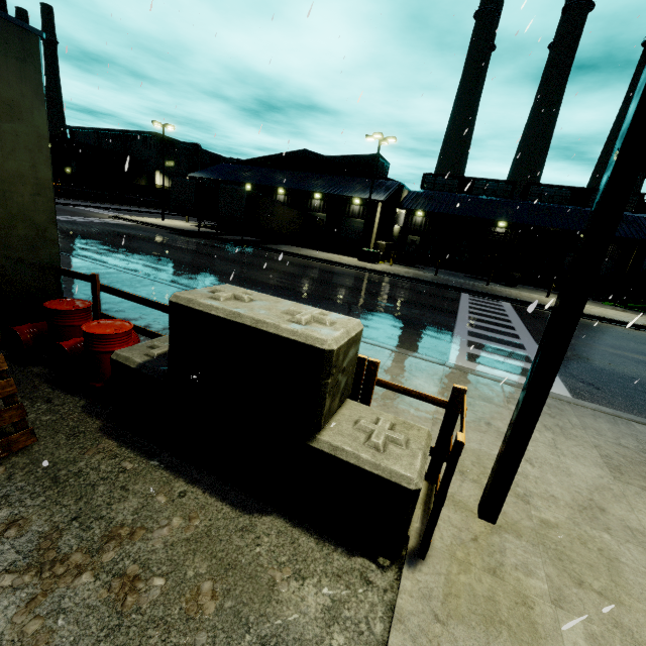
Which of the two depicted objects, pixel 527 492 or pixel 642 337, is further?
pixel 642 337

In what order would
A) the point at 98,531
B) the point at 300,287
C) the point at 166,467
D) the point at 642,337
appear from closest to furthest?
the point at 98,531 < the point at 166,467 < the point at 300,287 < the point at 642,337

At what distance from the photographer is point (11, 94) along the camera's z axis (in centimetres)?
496

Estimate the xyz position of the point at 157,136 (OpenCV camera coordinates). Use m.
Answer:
(-36.98, -41.73, 72.38)

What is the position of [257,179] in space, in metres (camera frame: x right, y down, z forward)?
(-7.31, -16.16, 36.28)

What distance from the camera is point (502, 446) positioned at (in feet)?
11.1

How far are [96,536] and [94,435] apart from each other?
4.95ft

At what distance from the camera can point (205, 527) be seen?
3.12 metres

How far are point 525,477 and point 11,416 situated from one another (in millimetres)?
6261

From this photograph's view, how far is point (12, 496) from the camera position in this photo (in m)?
3.12

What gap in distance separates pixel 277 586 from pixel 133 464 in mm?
2119

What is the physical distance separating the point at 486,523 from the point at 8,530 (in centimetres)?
457

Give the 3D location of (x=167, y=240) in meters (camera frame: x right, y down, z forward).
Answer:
(-11.29, -5.95, 23.38)

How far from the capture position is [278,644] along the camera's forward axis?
2357mm

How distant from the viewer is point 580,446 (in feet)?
17.2

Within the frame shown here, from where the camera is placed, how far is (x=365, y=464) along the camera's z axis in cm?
293

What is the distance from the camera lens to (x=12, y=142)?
16.8 ft

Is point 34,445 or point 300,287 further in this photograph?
point 300,287

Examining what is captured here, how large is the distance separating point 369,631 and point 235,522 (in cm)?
148

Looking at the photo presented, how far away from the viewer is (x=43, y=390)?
4734 millimetres

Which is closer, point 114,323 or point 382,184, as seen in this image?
point 114,323

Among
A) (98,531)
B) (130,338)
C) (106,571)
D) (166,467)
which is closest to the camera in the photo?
(106,571)

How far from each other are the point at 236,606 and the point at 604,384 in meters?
10.7
